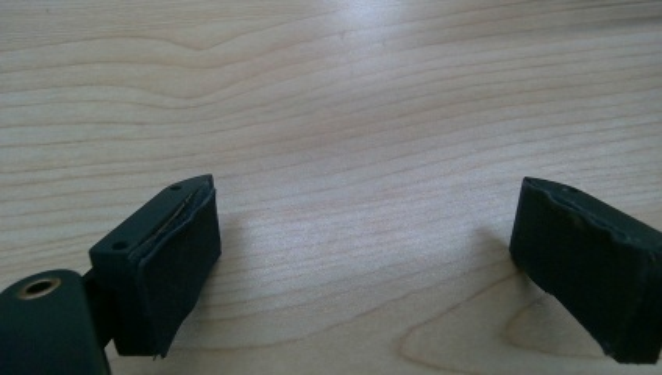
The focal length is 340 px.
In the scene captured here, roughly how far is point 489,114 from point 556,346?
0.252 feet

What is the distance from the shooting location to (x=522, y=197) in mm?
84

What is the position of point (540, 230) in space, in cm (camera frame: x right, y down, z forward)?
(5.0, 1.0, 7.9)

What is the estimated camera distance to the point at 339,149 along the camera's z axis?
4.61 inches

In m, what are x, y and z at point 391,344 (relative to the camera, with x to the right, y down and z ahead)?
(0.017, 0.043, 0.091)

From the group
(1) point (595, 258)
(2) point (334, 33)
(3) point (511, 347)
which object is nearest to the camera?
(1) point (595, 258)

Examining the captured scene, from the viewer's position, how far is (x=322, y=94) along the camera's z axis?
0.127 m

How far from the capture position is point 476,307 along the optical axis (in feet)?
0.311

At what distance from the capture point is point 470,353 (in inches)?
3.52

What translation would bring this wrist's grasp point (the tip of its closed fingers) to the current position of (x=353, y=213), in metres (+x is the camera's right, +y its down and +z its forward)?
(-0.003, 0.002, -0.005)

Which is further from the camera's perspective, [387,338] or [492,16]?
[492,16]

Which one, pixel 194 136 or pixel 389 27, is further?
pixel 389 27

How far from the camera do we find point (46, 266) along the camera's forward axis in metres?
0.101

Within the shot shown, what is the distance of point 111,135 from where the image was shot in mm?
120

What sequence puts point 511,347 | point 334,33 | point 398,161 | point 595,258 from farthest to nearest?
point 334,33 → point 398,161 → point 511,347 → point 595,258

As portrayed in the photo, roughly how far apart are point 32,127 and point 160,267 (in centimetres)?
10.2

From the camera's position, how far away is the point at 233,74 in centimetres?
13.1

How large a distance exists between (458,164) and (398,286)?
0.047 metres

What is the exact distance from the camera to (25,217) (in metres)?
0.107

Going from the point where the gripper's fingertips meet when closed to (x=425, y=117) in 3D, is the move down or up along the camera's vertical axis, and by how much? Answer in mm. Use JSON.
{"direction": "up", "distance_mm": 32}

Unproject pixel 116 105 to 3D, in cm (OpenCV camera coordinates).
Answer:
(-8.0, -3.0, 12.5)

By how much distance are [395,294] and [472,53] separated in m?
0.101

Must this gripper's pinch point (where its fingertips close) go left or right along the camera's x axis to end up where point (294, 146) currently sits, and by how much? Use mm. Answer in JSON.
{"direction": "left", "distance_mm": 23}

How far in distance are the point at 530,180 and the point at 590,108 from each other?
6.8cm

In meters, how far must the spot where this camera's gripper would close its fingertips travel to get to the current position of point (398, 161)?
0.020

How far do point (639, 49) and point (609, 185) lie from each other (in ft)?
0.228

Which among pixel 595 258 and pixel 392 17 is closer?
pixel 595 258
